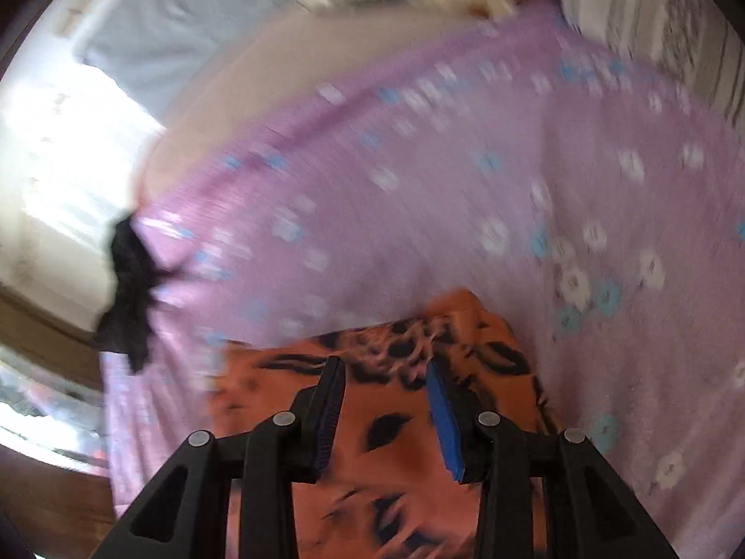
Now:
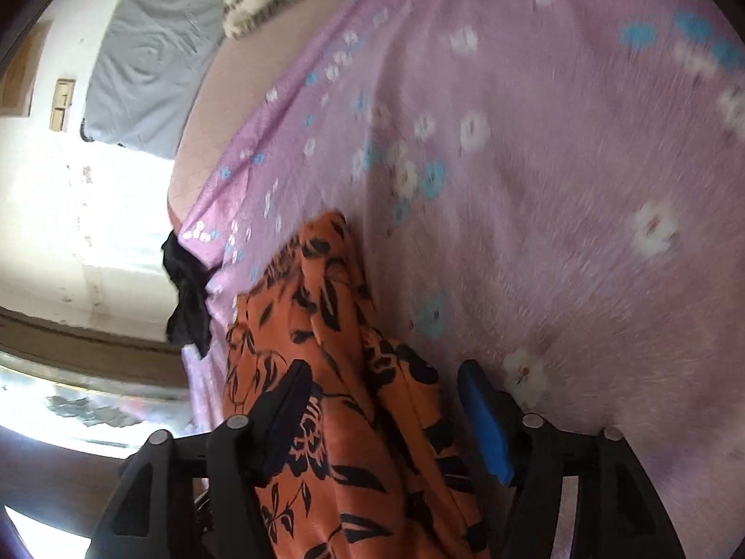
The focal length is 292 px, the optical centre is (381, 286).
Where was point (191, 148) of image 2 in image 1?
[198, 117]
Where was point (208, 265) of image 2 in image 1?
[160, 265]
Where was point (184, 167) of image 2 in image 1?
[179, 137]
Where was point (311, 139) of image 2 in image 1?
[386, 170]
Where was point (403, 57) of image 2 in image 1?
[557, 140]
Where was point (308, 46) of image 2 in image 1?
[397, 59]
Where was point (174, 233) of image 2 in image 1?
[131, 213]
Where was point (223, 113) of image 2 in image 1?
[257, 89]
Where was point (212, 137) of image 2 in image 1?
[230, 112]
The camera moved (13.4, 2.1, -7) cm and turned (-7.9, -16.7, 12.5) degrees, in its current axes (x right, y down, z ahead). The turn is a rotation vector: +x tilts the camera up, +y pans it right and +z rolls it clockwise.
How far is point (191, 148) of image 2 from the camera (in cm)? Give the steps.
Match in image 1: (198, 117)
Lens distortion: too large to triangulate
Depth by eye ≈ 43.2 cm
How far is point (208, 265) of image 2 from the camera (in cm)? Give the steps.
Match in image 1: (160, 265)
Lens distortion: too large to triangulate
Depth by eye ≈ 60.4 cm
